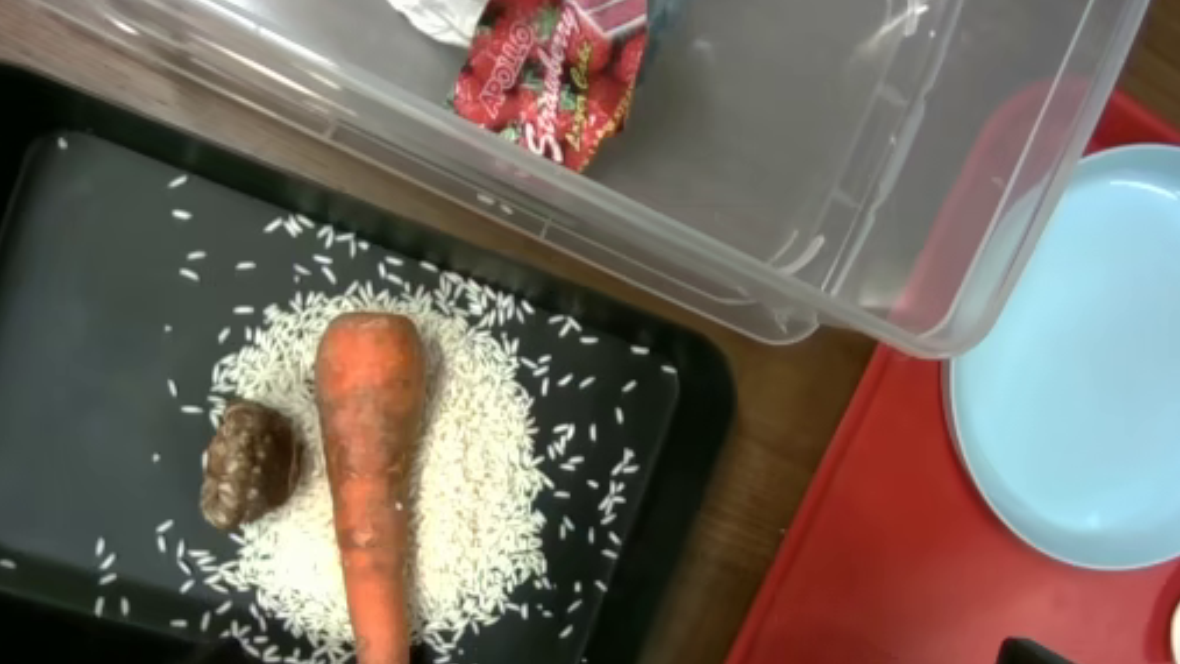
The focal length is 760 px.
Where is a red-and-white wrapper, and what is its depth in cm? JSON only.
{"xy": [559, 71], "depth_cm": 26.0}
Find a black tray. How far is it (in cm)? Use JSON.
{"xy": [22, 294], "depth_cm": 25.8}
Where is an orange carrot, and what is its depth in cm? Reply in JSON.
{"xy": [366, 488], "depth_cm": 25.9}
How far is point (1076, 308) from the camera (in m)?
0.335
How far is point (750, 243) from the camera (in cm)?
30.6
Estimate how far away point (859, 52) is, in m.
0.305
